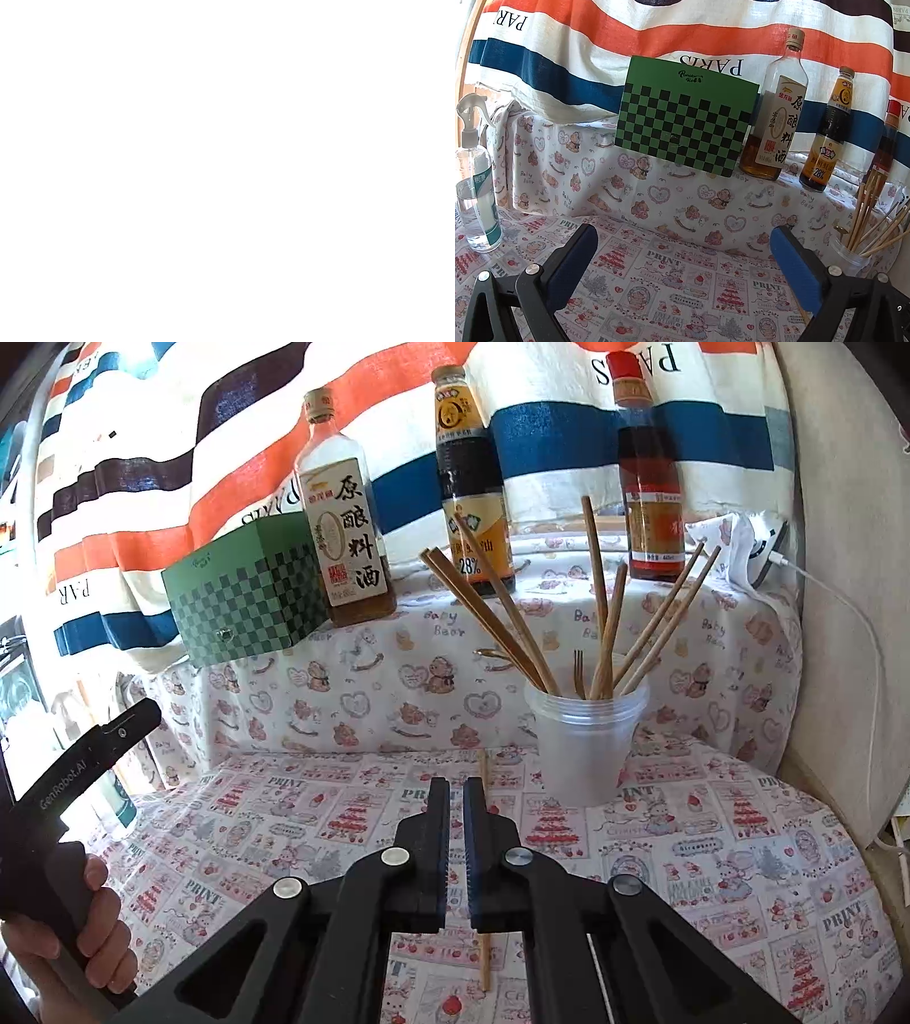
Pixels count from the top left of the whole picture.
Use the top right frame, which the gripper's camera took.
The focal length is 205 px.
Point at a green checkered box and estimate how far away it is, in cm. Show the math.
Location: (687, 124)
Endpoints: (673, 162), (697, 67)
Size in pixels = sqrt((697 - 673)**2 + (162 - 67)**2) = 98 px
Actual size ~ 13.0 cm
Depth = focal length * actual size / size in pixels = 205 * 13.0 / 98 = 27.2 cm
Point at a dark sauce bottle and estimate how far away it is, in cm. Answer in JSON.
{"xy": [827, 134], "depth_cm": 29.3}
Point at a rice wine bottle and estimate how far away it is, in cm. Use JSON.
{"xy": [780, 117], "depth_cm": 27.2}
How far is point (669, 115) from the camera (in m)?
0.259
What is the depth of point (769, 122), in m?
0.275
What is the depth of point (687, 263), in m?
0.293
